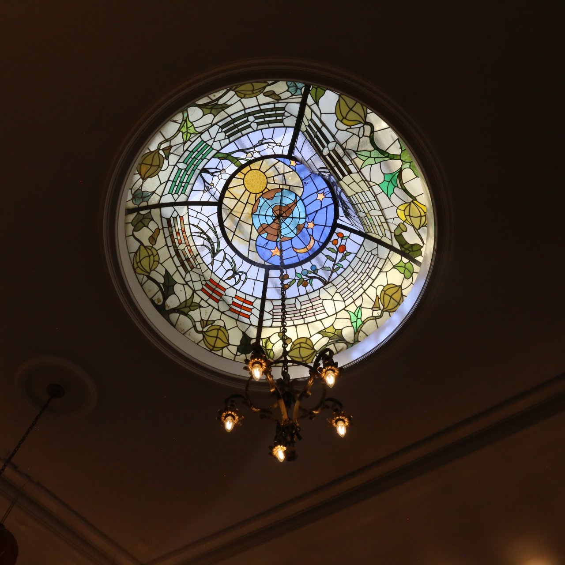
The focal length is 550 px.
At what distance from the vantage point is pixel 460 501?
563 centimetres

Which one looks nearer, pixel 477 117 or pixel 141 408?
pixel 477 117

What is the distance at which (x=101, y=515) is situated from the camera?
21.3ft

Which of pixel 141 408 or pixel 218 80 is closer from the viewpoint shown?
pixel 218 80

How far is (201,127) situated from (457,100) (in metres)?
2.40

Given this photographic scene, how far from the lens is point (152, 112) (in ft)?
15.0

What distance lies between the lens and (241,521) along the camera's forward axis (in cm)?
652

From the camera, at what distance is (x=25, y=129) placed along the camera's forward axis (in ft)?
14.8

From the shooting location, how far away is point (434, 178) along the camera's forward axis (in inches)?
189

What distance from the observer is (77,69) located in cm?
431

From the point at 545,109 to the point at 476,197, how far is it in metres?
0.85

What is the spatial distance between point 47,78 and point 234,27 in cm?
151

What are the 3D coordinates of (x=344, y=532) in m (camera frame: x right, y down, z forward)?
(0.68, 2.75, 6.09)

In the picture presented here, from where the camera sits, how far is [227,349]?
598cm

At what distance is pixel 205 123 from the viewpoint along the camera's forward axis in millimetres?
5391

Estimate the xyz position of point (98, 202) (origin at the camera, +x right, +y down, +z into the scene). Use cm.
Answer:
(-161, -70, 484)

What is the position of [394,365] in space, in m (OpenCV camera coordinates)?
(1.12, 0.83, 5.52)

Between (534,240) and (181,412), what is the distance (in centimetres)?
382

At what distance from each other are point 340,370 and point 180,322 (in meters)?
2.36

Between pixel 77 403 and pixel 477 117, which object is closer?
pixel 477 117

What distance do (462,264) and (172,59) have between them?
3.06 meters
